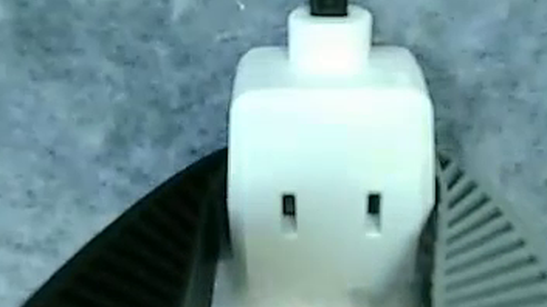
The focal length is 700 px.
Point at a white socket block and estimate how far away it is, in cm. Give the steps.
Position in the image: (330, 113)
Edge pixels: (228, 183), (433, 183)
Apparent span = 433 - 228 = 205 px
Actual span ≈ 3.1 cm
Distance = focal length × actual span / apparent span = 700 × 3.1 / 205 = 10.6 cm
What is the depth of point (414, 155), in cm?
10.4
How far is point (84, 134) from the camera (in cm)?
12.6
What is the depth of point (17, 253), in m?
0.142
